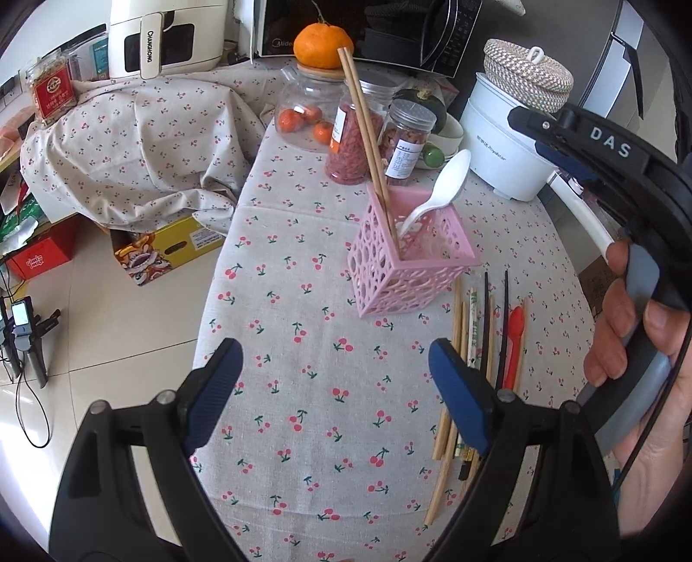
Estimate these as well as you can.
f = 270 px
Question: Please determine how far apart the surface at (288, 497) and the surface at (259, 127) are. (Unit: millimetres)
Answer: Approx. 540 mm.

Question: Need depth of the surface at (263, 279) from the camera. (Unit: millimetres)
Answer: Approx. 248 mm.

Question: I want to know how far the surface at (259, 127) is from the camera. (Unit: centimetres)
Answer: Approx. 43.5 cm.

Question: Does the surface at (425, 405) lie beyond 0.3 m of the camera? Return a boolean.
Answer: False

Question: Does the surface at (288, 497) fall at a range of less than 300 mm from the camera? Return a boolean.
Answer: True

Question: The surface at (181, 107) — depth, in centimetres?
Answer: Approx. 31.9 cm.

